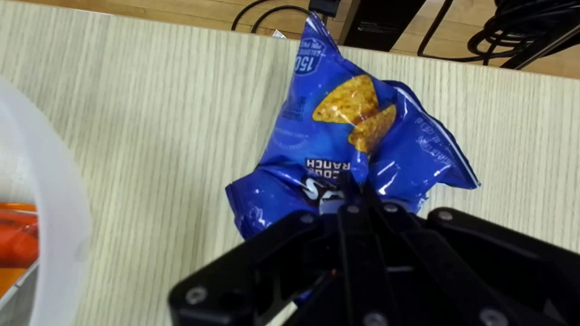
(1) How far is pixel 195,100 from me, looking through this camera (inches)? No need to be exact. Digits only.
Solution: 8
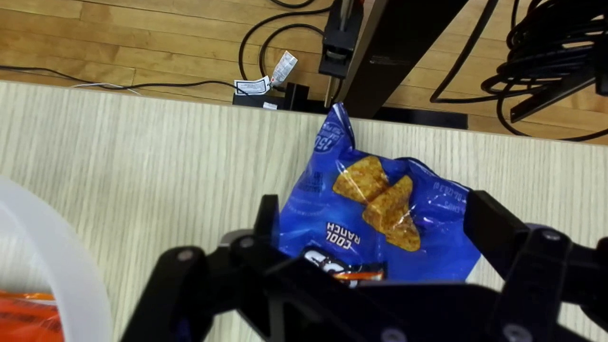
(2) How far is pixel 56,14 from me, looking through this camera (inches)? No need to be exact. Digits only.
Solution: 38
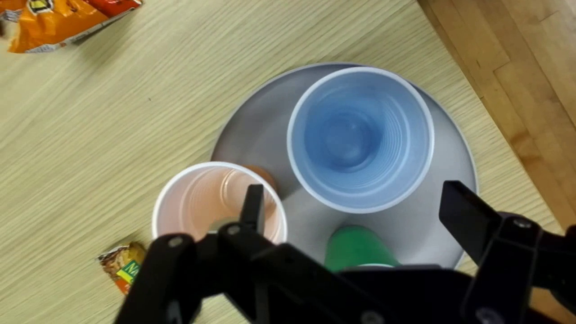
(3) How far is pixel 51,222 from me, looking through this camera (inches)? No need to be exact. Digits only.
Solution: 15
